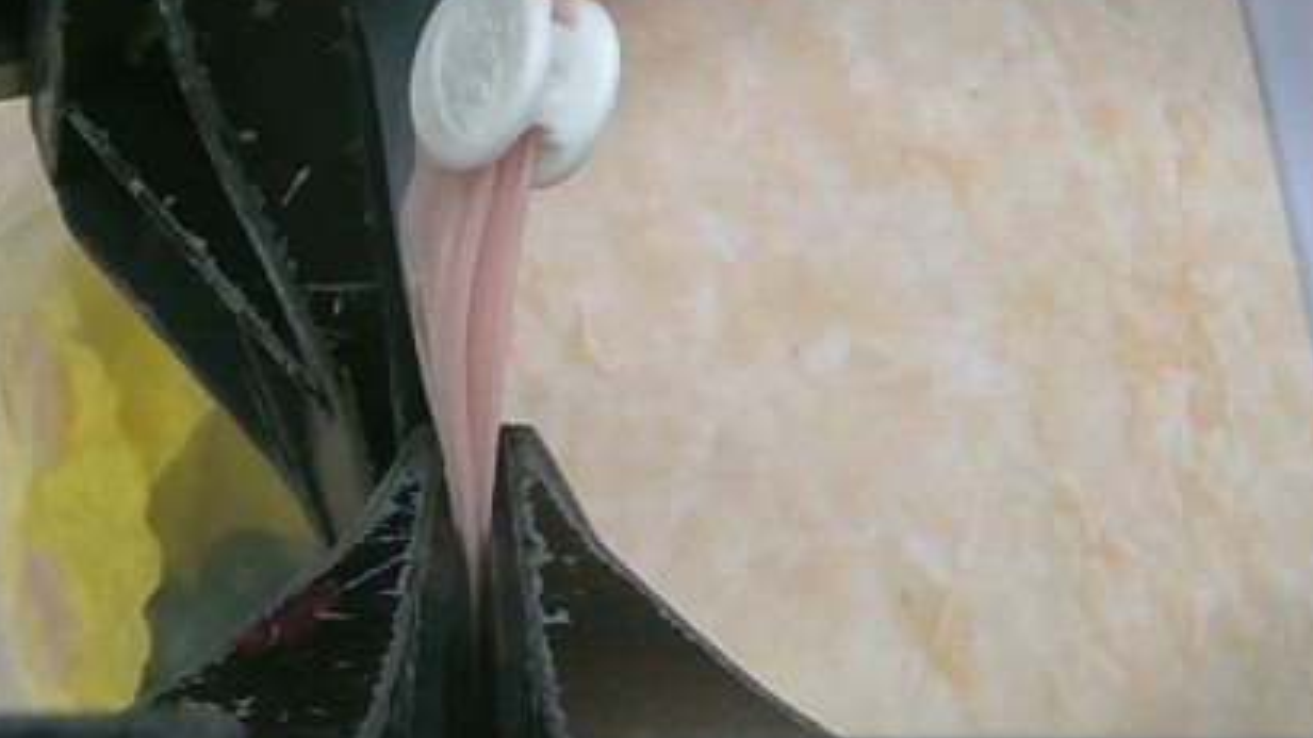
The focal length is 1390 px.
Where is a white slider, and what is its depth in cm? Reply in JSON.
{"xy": [512, 68], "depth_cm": 13.2}
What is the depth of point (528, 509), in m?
0.12
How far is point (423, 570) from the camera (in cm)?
10.6
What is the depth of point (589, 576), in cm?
10.3
